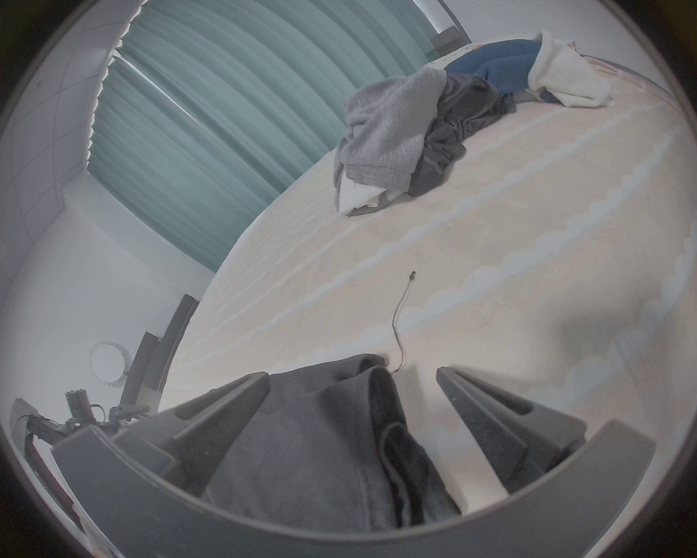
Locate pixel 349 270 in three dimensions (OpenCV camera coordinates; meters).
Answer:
(0.001, -0.009, 0.200)

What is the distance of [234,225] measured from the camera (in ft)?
5.62

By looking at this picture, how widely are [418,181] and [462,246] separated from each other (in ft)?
0.33

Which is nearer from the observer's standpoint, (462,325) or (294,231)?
(462,325)

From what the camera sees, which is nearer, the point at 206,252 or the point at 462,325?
the point at 462,325

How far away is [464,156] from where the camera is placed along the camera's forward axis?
18.2cm

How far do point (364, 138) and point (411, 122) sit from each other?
58 millimetres

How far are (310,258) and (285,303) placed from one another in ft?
0.25

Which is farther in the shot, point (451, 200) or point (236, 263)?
point (236, 263)

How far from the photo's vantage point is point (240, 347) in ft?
0.90

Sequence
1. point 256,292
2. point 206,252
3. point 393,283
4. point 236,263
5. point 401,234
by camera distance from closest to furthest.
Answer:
point 393,283, point 401,234, point 256,292, point 236,263, point 206,252

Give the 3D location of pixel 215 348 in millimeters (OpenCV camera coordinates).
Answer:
(-303, 158, 360)

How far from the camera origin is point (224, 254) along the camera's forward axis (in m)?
2.03

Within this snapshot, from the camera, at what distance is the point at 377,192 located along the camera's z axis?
0.20 metres

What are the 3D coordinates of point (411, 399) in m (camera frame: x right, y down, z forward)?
(0.037, 0.070, 0.095)

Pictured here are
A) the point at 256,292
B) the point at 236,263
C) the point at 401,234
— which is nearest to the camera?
the point at 401,234

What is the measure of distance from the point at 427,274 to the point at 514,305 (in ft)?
0.21

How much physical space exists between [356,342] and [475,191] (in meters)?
0.17

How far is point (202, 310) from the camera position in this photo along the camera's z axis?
0.75m

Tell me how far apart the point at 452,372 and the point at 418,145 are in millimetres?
208

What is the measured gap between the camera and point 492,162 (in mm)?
149

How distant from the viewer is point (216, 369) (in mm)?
301

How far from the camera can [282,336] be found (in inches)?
8.39
